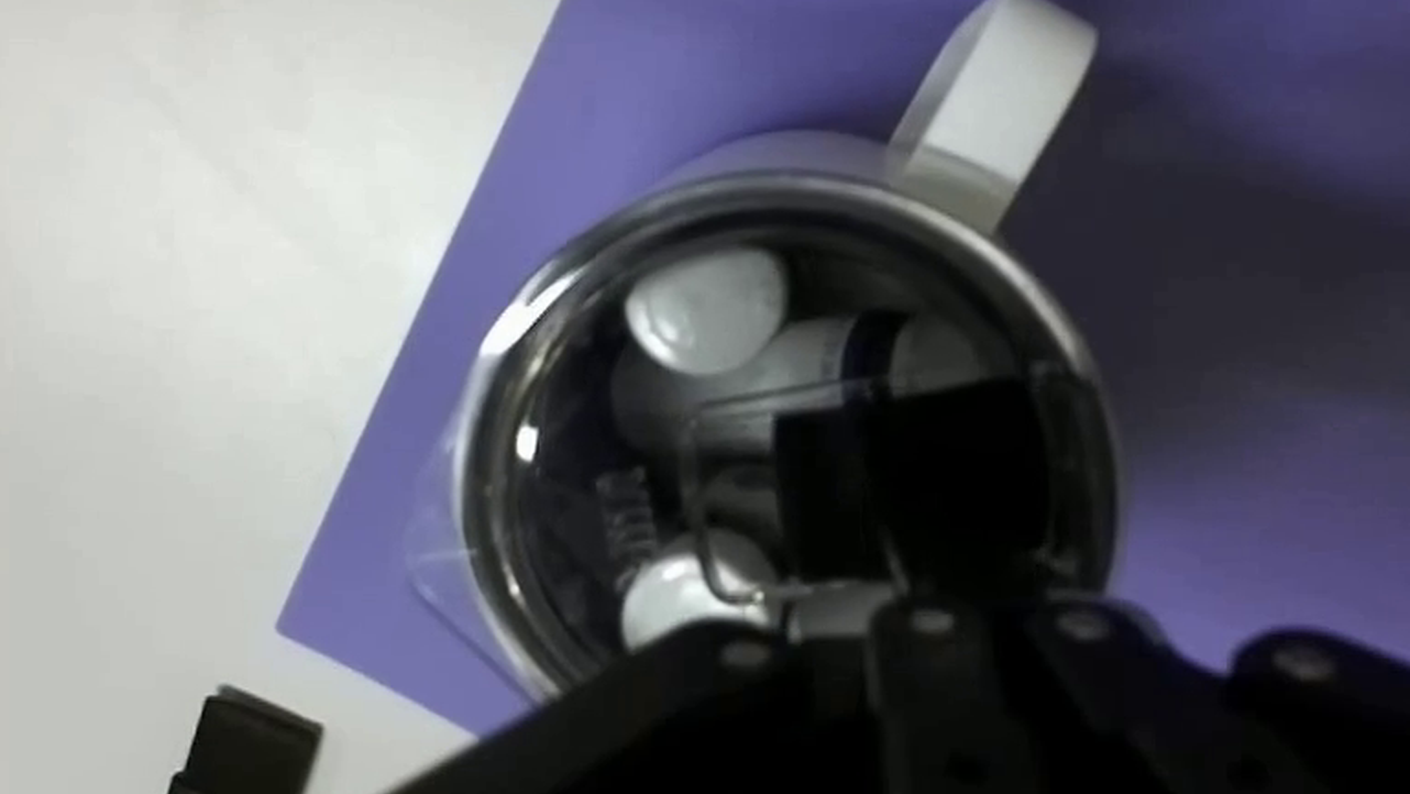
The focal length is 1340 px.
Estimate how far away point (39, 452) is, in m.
0.294
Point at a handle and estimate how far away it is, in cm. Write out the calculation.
Pixel: (1014, 63)
Opposite edges: (930, 205), (1049, 2)
Apparent size = √((1049 - 930)² + (205 - 2)²) = 235 px
Actual size ≈ 3.1 cm
Distance from the camera = focal length × actual size / apparent size = 1340 × 3.1 / 235 = 17.7 cm
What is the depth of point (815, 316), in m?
0.179
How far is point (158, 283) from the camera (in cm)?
28.1
